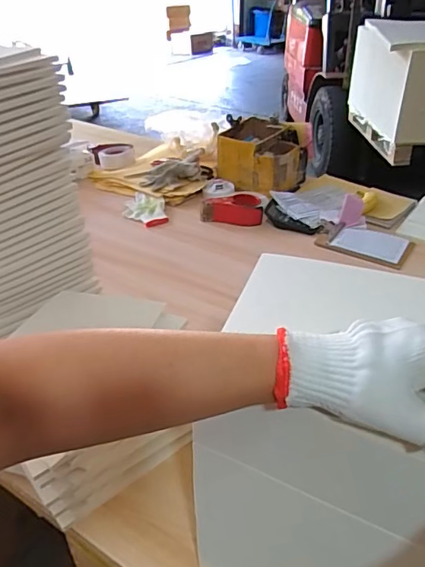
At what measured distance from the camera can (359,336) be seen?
1.069ft

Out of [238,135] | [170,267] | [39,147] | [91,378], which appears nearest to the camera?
[91,378]

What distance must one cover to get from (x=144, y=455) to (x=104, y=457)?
6.2 cm

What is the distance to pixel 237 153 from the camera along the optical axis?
4.543 ft

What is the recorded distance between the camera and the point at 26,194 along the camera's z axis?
0.769m

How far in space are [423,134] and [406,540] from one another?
80.46 inches

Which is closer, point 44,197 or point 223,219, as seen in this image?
point 44,197

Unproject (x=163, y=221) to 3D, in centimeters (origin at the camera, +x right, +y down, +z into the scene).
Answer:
(-12.4, -16.1, 128.7)

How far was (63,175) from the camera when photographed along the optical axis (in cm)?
81.2

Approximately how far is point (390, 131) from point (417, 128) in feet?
0.398

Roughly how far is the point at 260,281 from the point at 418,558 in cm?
28.8

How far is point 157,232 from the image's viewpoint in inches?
49.82

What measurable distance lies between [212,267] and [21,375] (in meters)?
0.827

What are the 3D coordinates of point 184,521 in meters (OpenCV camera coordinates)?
(-0.034, 0.296, 0.623)

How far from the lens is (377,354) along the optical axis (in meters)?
0.310

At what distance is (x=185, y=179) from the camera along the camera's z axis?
142.8 centimetres

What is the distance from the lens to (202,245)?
118.7cm

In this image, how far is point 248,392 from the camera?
1.067 ft

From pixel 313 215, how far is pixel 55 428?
1.033 m

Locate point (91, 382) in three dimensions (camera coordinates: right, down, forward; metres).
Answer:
(-0.075, 0.062, 0.314)

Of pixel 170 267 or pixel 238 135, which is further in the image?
pixel 238 135

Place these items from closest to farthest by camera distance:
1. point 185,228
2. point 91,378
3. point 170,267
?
point 91,378
point 170,267
point 185,228

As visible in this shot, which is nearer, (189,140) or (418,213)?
(418,213)
